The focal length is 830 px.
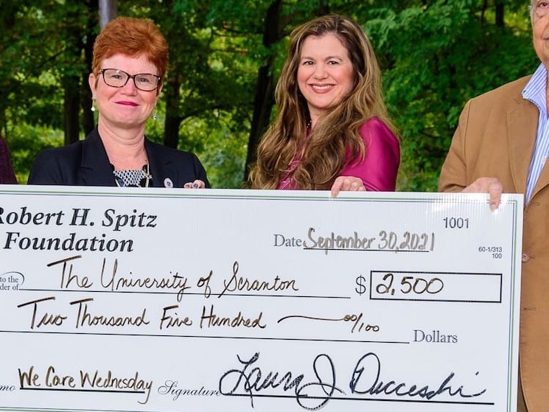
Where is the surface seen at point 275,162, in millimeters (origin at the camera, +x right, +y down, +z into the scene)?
(3, -187, 3549)

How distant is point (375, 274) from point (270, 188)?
28.3 inches

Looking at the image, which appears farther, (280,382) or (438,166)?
(438,166)

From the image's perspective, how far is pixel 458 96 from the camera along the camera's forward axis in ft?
32.2

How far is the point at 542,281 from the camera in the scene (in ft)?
9.55

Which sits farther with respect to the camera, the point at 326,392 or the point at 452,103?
the point at 452,103

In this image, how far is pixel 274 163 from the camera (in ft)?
11.7

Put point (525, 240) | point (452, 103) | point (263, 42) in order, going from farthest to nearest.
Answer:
point (263, 42)
point (452, 103)
point (525, 240)

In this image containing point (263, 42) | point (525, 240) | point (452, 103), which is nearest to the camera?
point (525, 240)

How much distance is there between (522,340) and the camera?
298 cm

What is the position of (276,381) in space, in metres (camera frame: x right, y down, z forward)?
(0.01, 0.63, 2.99)

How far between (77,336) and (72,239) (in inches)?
13.9

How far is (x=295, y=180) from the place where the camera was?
3327 mm

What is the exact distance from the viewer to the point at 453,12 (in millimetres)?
9147

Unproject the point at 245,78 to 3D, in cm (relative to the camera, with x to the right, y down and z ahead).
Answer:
(-65, -282, 1827)

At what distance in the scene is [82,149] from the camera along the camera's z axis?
320 cm

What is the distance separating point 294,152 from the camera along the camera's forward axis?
11.5ft

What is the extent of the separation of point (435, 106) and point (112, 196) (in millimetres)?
7623

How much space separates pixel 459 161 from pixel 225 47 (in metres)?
15.6

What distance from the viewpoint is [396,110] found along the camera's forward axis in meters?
10.1

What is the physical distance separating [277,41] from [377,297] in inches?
483

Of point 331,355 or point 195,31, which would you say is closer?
point 331,355

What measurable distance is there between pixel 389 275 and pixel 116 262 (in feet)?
3.23
